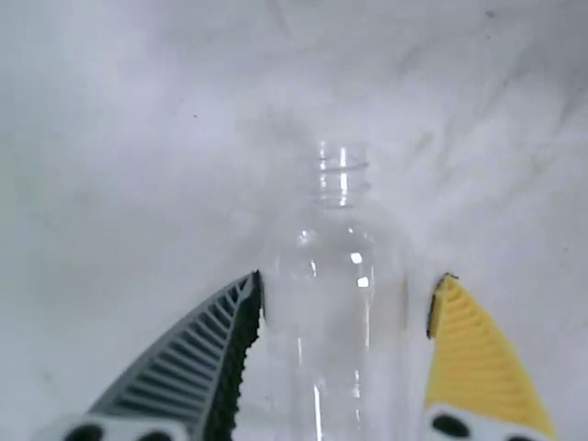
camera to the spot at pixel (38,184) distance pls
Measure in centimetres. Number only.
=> 13.8
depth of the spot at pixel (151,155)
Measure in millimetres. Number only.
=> 135
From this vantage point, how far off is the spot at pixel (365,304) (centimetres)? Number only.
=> 14.5
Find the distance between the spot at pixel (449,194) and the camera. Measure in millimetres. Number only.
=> 136
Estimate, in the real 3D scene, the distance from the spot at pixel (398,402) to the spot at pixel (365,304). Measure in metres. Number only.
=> 0.042
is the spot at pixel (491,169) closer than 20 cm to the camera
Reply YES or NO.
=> YES
